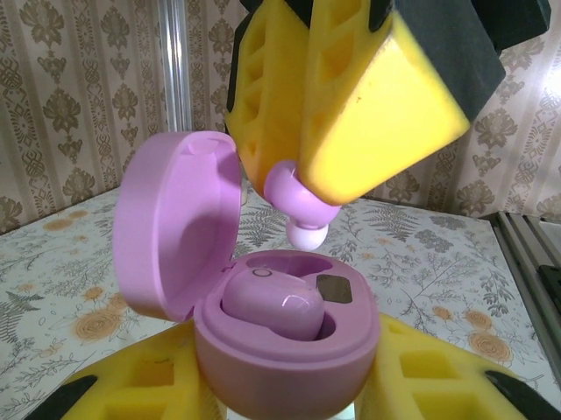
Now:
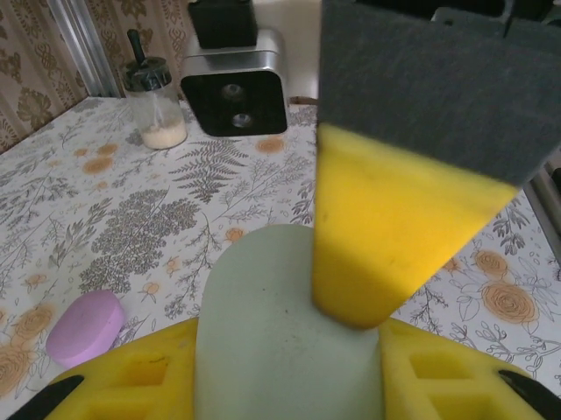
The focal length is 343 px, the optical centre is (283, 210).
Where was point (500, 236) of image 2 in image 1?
[489, 303]
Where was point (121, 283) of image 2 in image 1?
hidden
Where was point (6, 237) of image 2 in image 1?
[106, 244]
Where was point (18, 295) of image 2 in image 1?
[113, 281]
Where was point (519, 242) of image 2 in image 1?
[503, 310]
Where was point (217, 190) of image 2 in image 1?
[267, 240]
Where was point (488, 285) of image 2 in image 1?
[474, 333]
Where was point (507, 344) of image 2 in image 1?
hidden
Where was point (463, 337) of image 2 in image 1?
hidden
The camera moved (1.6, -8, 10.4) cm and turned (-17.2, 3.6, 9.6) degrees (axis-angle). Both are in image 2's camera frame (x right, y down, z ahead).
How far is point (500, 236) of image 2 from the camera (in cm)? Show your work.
In image 1: (489, 303)
Lens distortion: small
Without the rotation = (489, 303) rotated by (17.2, -3.6, -9.6) degrees = (460, 165)
Parallax in y = 165 − 236 = -71 px
Pixels from centre = 165 − 210 = -45 px
Depth = (focal length × move down − pixels from centre × move ahead) / parallax = (343 × (-8) − (-45) × 10.4) / (-71) = (-2744 − (-468)) / (-71) = -2276 / (-71) = 32.1 cm
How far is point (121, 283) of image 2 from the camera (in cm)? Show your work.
In image 1: hidden, so can't triangulate
Estimated depth ≈ 31.1 cm
